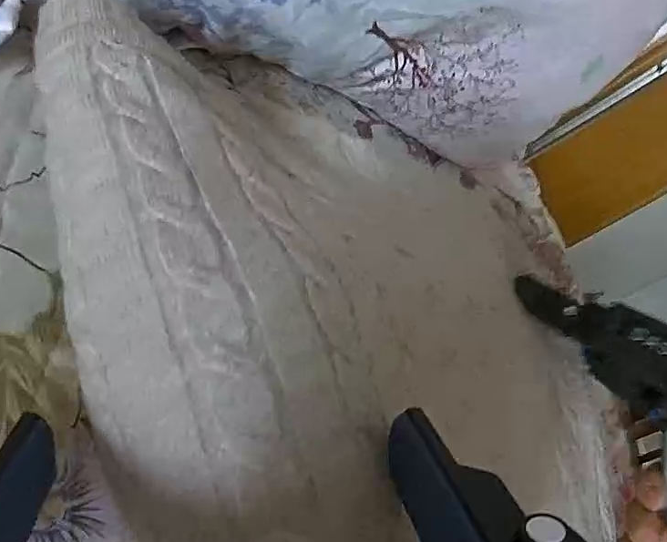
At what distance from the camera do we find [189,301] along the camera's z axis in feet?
0.368

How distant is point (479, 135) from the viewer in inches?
13.69

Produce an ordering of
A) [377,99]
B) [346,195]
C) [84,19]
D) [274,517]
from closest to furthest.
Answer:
1. [274,517]
2. [84,19]
3. [346,195]
4. [377,99]

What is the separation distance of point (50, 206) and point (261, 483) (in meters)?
0.096

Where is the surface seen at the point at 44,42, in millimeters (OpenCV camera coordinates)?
(-80, -67, 135)

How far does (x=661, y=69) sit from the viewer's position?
137.2cm

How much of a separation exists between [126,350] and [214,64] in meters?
0.169

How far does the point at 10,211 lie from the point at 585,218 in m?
1.714

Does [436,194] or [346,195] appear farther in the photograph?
[436,194]

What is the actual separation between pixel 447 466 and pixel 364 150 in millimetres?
228

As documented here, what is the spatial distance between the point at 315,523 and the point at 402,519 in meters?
0.025

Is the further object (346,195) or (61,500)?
(346,195)

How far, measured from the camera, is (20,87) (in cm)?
14.7

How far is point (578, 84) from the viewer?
13.06 inches

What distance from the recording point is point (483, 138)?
352mm

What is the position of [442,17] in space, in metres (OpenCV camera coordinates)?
(0.055, -0.118, 0.243)

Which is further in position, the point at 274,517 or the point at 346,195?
the point at 346,195

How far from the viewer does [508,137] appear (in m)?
0.361

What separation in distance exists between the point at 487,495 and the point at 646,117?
5.535 feet

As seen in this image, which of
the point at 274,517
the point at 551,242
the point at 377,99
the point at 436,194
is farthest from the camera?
the point at 551,242

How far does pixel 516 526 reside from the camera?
0.279ft

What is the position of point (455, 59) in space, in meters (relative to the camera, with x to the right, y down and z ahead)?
(0.067, -0.110, 0.276)

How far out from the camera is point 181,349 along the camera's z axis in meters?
0.108
